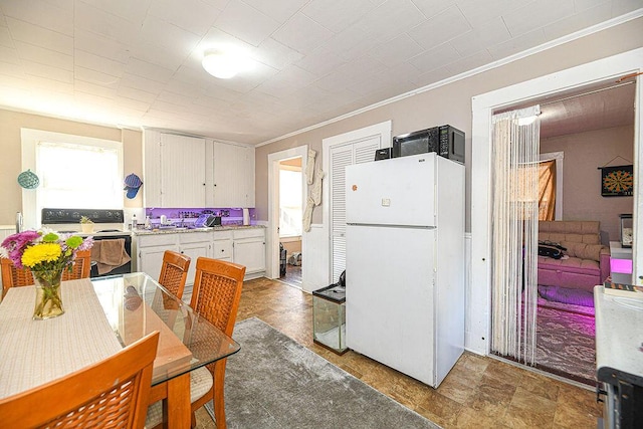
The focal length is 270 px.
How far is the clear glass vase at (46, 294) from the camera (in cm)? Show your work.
Opposite edges: (46, 271), (48, 318)
Actual size: about 22.7 cm
Apparent size = sqrt((48 - 46)^2 + (318 - 271)^2) = 47 px
Depth = focal length * actual size / apparent size = 270 * 22.7 / 47 = 130.4 cm
